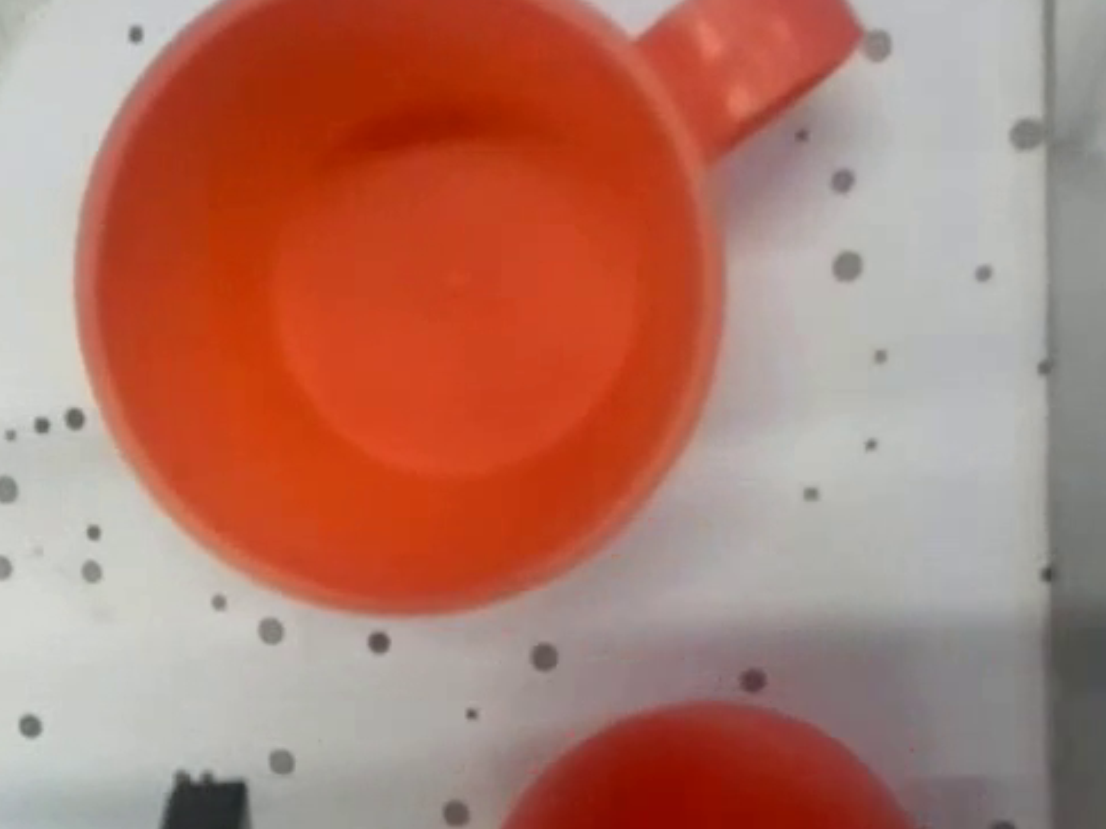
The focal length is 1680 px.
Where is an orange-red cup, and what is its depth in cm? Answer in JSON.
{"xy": [401, 253], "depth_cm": 18.7}
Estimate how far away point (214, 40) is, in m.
0.151
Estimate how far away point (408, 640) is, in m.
0.202
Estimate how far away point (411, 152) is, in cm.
18.5
